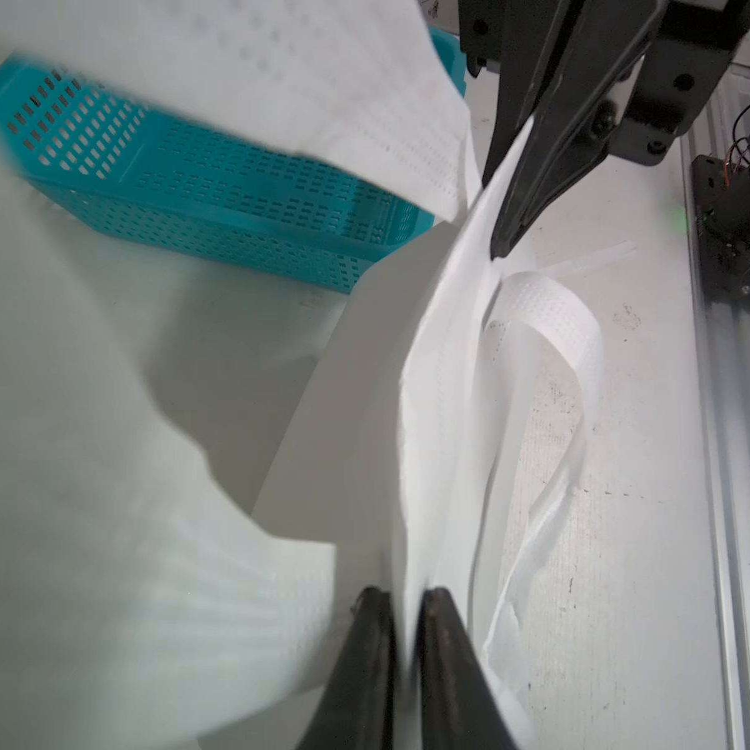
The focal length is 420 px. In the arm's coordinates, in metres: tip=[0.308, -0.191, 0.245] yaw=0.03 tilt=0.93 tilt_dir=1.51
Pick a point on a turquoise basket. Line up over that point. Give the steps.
Turquoise basket: pixel (136, 199)
Spot straight below the gripper: (410, 608)
Error right in the picture ≈ -0.176 m
Error up in the picture ≈ 0.231 m
Picture right, in the arm's axes = (cos(yaw), sin(yaw)) = (cos(0.03), sin(0.03)) = (1.000, 0.030)
Picture up, in the arm's axes = (-sin(yaw), cos(yaw)) = (-0.030, 1.000)
Move = error right × picture right + error up × picture up = -0.176 × (1.000, 0.030) + 0.231 × (-0.030, 1.000) = (-0.183, 0.226) m
Target = tip + move = (0.308, -0.191) + (-0.183, 0.226) = (0.125, 0.035) m
Length of the move = √((-0.183)² + 0.226²) = 0.291 m
Lined up to begin with (within 0.02 m)? 0.291 ≥ 0.02, so no
